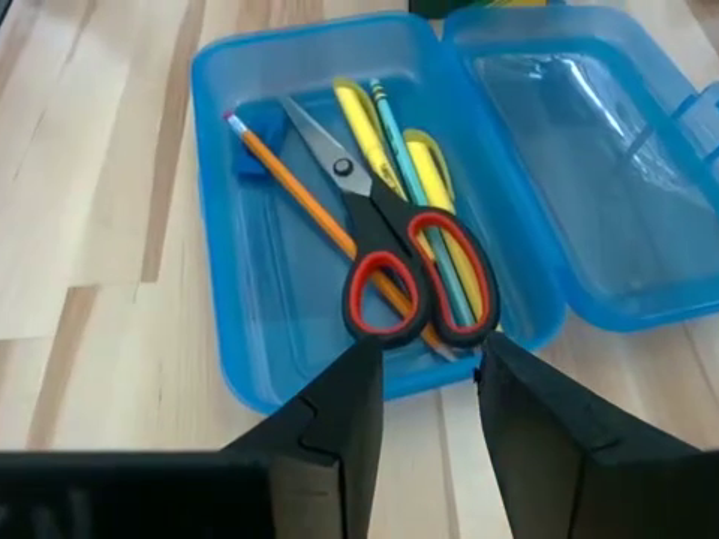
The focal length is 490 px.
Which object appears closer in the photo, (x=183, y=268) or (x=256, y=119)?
(x=183, y=268)

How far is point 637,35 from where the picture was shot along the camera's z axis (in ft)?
1.050

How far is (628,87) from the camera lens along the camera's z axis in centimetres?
30.7

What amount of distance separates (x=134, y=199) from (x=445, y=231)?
17.3 cm

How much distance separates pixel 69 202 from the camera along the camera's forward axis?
27.6 cm

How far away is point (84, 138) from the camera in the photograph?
0.982ft

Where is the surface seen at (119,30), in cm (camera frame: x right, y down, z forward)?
(-17.1, -17.1, 35.1)

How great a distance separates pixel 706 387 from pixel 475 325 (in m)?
0.110

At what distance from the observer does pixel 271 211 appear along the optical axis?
26.8 cm

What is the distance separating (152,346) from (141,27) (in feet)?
0.815

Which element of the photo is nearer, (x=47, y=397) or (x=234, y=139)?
(x=47, y=397)

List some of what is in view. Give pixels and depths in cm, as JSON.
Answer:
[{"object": "thin blue pen", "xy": [399, 150], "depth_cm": 27.5}]

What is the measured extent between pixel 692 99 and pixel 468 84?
13.9cm

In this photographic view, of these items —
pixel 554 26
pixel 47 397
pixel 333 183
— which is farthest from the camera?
pixel 554 26

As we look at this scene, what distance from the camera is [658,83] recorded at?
298 mm

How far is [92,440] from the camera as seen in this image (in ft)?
0.692

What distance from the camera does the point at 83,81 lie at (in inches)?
12.80

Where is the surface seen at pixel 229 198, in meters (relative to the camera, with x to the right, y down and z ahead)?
(-0.071, -0.039, 0.269)
